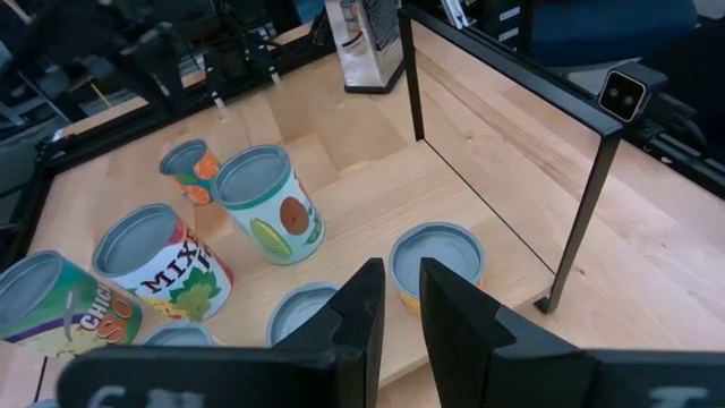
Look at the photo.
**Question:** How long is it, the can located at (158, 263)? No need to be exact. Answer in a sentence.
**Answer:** I'd say 10 cm.

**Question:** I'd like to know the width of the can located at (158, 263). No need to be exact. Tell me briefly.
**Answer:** About 6 cm, judging by the image.

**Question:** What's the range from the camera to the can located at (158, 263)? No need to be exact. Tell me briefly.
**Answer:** Maybe 25 cm.

